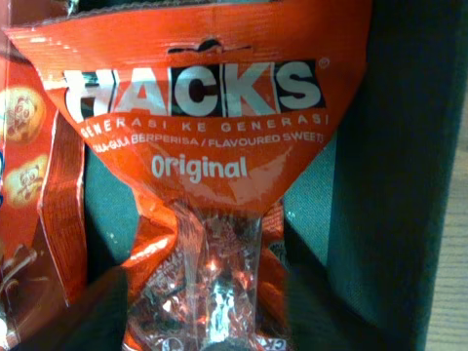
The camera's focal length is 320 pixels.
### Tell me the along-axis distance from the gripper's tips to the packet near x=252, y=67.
Approx. 40 millimeters.

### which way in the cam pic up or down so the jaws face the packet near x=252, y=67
Shift up.

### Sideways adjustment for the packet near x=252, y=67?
Should be 17 millimeters to the right.

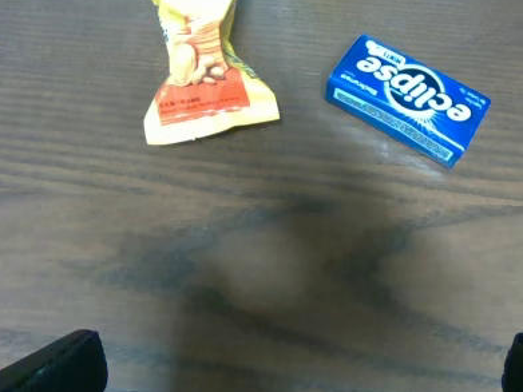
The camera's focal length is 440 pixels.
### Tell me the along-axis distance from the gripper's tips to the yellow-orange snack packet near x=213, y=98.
Approx. 140 millimeters.

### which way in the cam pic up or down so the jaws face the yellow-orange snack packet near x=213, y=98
Shift up.

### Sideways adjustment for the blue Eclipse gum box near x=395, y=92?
Should be 47 millimeters to the right.

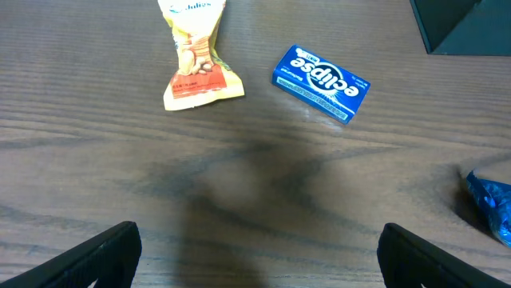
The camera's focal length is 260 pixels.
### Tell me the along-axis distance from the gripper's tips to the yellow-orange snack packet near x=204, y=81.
Approx. 141 millimeters.

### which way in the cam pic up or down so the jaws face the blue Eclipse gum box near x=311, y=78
Shift up.

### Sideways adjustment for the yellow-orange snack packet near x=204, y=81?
Should be 42 millimeters to the left.

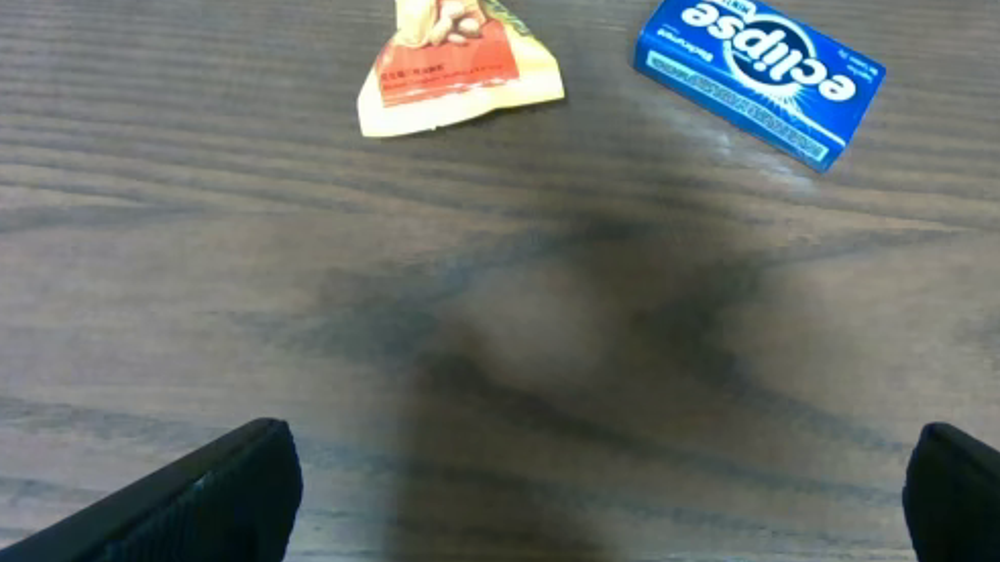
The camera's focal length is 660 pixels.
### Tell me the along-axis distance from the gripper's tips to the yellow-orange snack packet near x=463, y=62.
Approx. 140 millimeters.

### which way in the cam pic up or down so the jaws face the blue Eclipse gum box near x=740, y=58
Shift up.

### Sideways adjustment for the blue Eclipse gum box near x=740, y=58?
Should be 47 millimeters to the right.

